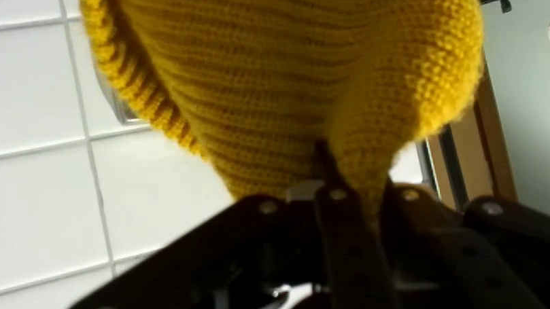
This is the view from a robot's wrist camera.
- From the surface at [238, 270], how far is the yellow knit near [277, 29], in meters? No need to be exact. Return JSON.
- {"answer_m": 0.08}
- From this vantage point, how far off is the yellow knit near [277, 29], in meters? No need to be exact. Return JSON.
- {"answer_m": 0.15}
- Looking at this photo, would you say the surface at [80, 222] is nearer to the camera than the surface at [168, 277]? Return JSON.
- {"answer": false}
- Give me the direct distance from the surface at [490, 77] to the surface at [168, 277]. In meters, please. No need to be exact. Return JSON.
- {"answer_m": 2.28}
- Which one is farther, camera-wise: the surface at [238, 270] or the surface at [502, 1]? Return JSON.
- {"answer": "surface at [502, 1]"}
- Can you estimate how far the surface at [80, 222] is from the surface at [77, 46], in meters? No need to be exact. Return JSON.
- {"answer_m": 0.10}
